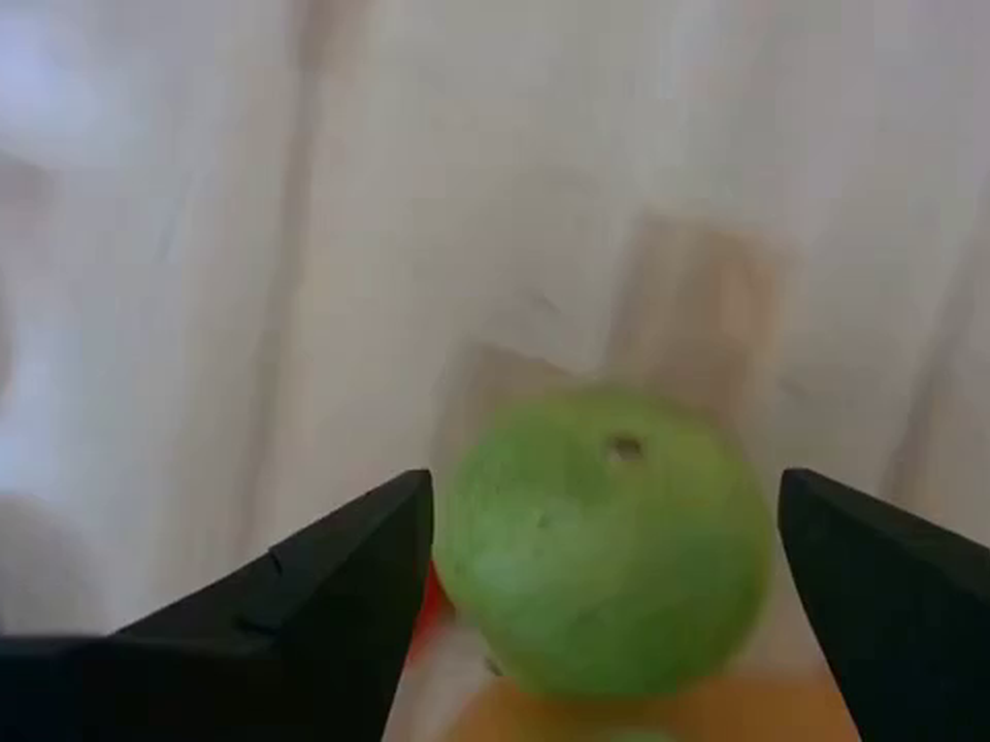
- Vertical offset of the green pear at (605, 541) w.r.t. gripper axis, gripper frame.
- Go 1.9 centimetres down.
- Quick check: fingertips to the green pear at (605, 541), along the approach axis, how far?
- Looks like 1.5 centimetres.
